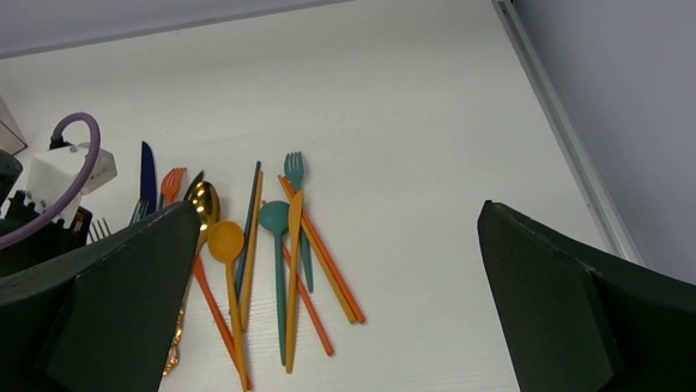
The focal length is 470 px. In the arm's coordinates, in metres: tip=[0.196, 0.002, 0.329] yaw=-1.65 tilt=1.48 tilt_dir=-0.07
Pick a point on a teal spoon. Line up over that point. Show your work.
Teal spoon: at (273, 213)
Spot straight below the gripper: (383, 388)
Offset right in the picture ≈ -0.112 m
Offset up in the picture ≈ 0.175 m
Picture right, in the arm's axes = (cos(yaw), sin(yaw)) = (cos(-1.65), sin(-1.65)) = (-0.079, -0.997)
Picture up, in the arm's axes = (-sin(yaw), cos(yaw)) = (0.997, -0.079)
Move = offset right × picture right + offset up × picture up = -0.112 × (-0.079, -0.997) + 0.175 × (0.997, -0.079) = (0.183, 0.098) m
Target = tip + move = (0.196, 0.002) + (0.183, 0.098) = (0.379, 0.100) m
Length of the move = √(0.183² + 0.098²) = 0.208 m
Lined up already (within 0.02 m)? 0.208 ≥ 0.02, so no
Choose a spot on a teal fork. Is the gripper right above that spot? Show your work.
Teal fork: at (292, 164)
Spot straight below the gripper: (383, 388)
Offset right in the picture ≈ -0.095 m
Offset up in the picture ≈ 0.239 m
Picture right, in the arm's axes = (cos(yaw), sin(yaw)) = (cos(-1.65), sin(-1.65)) = (-0.079, -0.997)
Picture up, in the arm's axes = (-sin(yaw), cos(yaw)) = (0.997, -0.079)
Move = offset right × picture right + offset up × picture up = -0.095 × (-0.079, -0.997) + 0.239 × (0.997, -0.079) = (0.246, 0.076) m
Target = tip + move = (0.196, 0.002) + (0.246, 0.076) = (0.442, 0.078) m
Length of the move = √(0.246² + 0.076²) = 0.257 m
Lined up (within 0.02 m)? 0.257 ≥ 0.02, so no
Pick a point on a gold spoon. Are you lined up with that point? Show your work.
Gold spoon: at (225, 234)
Spot straight below the gripper: (383, 388)
Offset right in the picture ≈ -0.162 m
Offset up in the picture ≈ 0.151 m
Picture right, in the arm's axes = (cos(yaw), sin(yaw)) = (cos(-1.65), sin(-1.65)) = (-0.079, -0.997)
Picture up, in the arm's axes = (-sin(yaw), cos(yaw)) = (0.997, -0.079)
Move = offset right × picture right + offset up × picture up = -0.162 × (-0.079, -0.997) + 0.151 × (0.997, -0.079) = (0.163, 0.150) m
Target = tip + move = (0.196, 0.002) + (0.163, 0.150) = (0.359, 0.152) m
Length of the move = √(0.163² + 0.150²) = 0.222 m
Lined up (within 0.02 m)? 0.222 ≥ 0.02, so no
